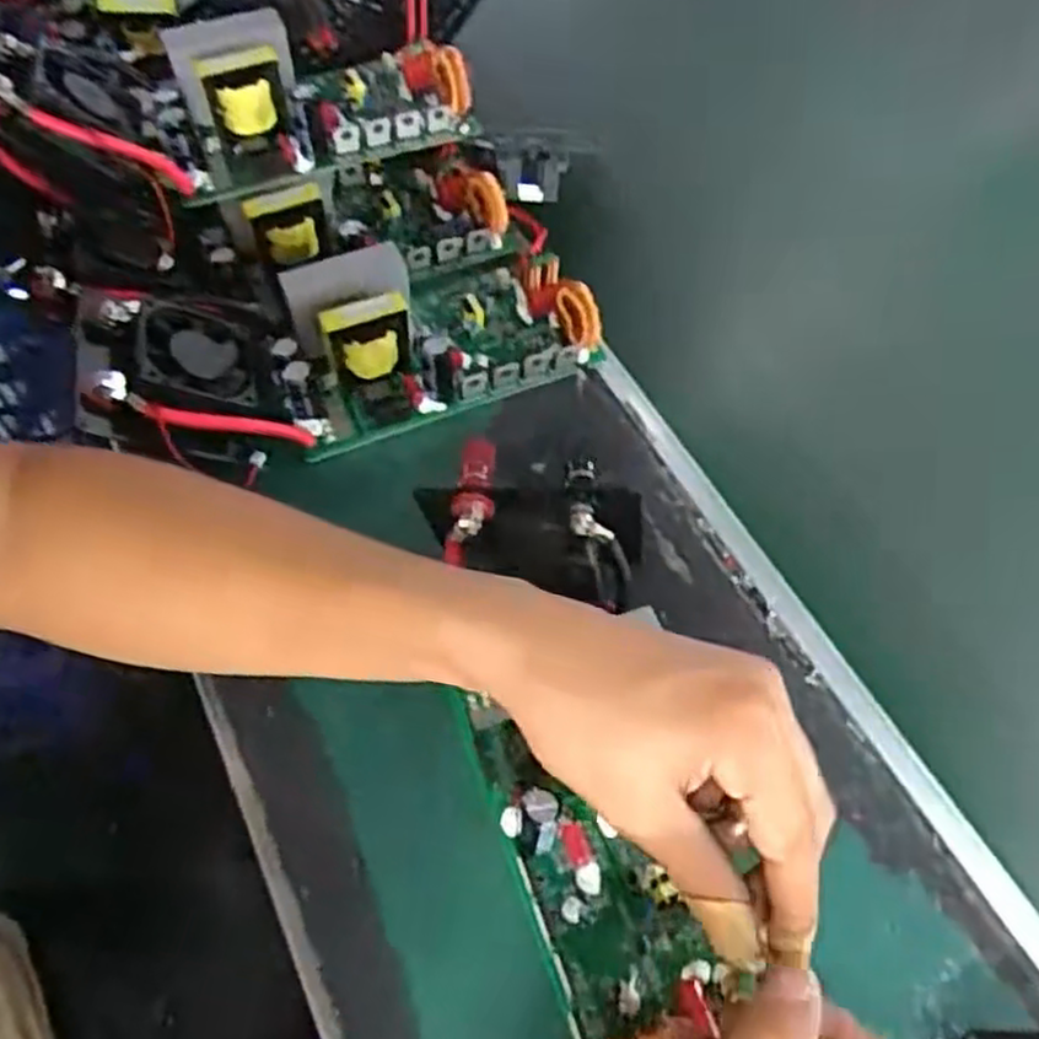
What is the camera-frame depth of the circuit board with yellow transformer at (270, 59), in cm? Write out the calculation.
Opposite edges: (196, 128), (420, 65)
Real size across the view ≈ 14.6 cm
Size in pixels = sqrt((420 - 196)^2 + (128 - 65)^2) = 233 px
Focal length ≈ 900 px
Depth = focal length * real size / size in pixels = 900 * 14.6 / 233 = 56.4 cm
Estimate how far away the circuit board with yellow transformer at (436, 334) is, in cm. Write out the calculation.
Opposite edges: (322, 383), (596, 301)
Real size across the view ≈ 17.1 cm
Size in pixels = sqrt((596 - 322)^2 + (383 - 301)^2) = 286 px
Depth = focal length * real size / size in pixels = 900 * 17.1 / 286 = 53.8 cm
